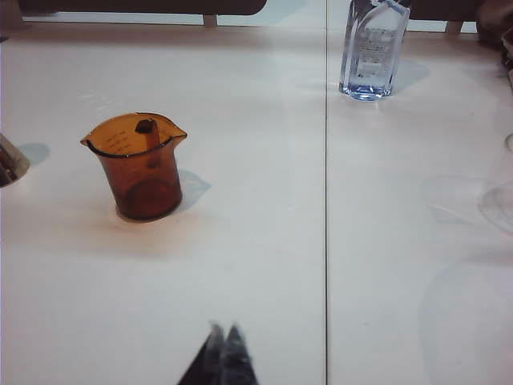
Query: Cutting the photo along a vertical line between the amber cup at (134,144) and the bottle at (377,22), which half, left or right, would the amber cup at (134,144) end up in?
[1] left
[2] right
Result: [1]
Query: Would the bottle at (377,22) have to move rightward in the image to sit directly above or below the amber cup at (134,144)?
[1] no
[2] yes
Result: [1]
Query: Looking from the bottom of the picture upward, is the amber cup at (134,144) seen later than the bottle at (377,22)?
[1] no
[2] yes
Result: [1]
